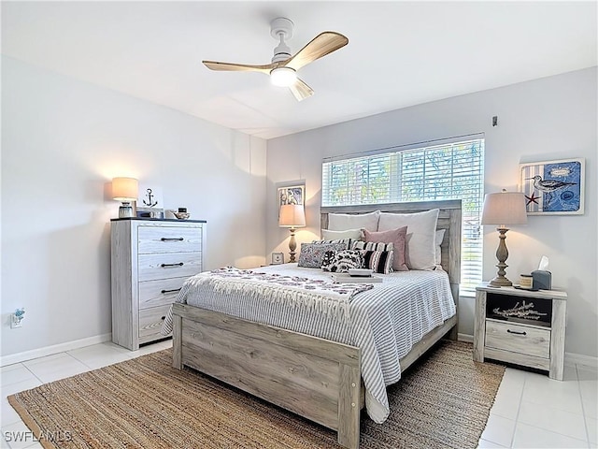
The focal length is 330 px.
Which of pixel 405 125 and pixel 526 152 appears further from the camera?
pixel 405 125

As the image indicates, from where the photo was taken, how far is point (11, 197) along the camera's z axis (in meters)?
2.70

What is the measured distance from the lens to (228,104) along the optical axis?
3.65 meters

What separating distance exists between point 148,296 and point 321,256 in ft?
5.53

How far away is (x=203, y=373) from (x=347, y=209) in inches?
96.5

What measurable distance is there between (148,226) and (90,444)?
183 cm

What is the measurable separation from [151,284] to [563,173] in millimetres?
3776

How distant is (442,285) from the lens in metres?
2.83

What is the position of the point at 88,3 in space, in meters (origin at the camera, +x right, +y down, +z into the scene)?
(-1.27, -1.33, 2.01)

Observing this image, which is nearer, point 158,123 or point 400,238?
point 400,238

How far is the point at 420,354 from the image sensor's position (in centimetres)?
232

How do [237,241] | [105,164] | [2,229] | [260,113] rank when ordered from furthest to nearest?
[237,241] → [260,113] → [105,164] → [2,229]

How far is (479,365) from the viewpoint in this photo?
2678 millimetres

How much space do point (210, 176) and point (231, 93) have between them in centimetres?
123

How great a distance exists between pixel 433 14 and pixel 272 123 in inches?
97.7

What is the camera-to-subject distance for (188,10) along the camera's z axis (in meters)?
2.06

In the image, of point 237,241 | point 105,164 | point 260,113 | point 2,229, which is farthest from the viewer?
point 237,241

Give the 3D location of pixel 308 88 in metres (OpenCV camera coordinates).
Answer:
(0.07, -1.02, 2.50)

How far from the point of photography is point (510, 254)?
3057 millimetres

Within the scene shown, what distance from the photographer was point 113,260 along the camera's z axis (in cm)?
319

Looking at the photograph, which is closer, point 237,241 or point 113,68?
point 113,68

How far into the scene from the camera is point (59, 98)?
2969 millimetres

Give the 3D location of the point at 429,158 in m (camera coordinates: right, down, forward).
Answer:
(1.39, -0.70, 3.57)
